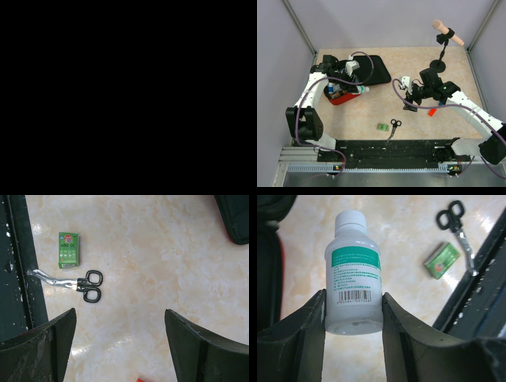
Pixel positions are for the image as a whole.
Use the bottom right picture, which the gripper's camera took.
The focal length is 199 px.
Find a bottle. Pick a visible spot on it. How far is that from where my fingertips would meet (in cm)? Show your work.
Where the fingertips would meet: pixel (353, 297), depth ≈ 14.9 cm
Bottle: pixel (354, 276), depth ≈ 13.2 cm
Forward = object depth − fingertip depth = 13.2 − 14.9 = -1.7 cm
Right of the fingertips ≈ 0.0 cm
Down from the fingertips ≈ -1.6 cm
Total distance = √(forward² + right² + down²) = √((-1.7)² + 0.0² + (-1.6)²) = 2.3 cm
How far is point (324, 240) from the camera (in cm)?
29.5
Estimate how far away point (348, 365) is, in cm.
33.0
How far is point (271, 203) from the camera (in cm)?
18.7
